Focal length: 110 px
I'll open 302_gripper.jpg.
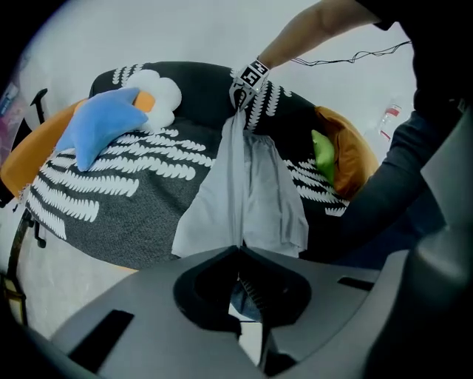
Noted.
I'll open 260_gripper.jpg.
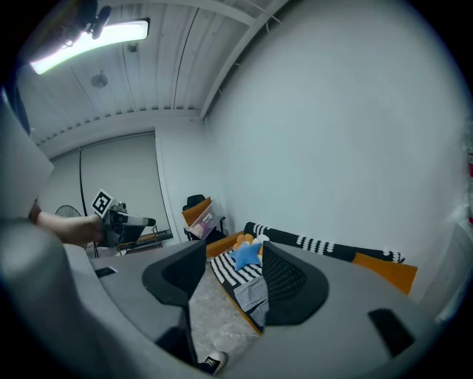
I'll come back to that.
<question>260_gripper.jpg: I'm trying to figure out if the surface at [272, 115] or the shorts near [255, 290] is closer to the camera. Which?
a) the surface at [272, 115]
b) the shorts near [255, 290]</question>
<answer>b</answer>
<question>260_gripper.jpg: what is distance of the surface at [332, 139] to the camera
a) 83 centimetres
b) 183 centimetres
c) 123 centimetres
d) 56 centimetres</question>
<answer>d</answer>
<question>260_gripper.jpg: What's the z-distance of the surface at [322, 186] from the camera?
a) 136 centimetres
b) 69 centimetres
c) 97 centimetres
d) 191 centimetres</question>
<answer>b</answer>
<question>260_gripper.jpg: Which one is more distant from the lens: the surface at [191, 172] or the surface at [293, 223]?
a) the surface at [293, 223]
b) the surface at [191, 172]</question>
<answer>b</answer>
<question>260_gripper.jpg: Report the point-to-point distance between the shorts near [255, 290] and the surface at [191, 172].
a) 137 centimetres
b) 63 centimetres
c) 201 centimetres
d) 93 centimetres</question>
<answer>c</answer>
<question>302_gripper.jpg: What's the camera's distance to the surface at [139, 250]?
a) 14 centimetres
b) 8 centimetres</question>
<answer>a</answer>
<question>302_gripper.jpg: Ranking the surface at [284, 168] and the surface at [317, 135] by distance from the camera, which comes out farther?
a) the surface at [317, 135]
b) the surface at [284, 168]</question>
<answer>a</answer>
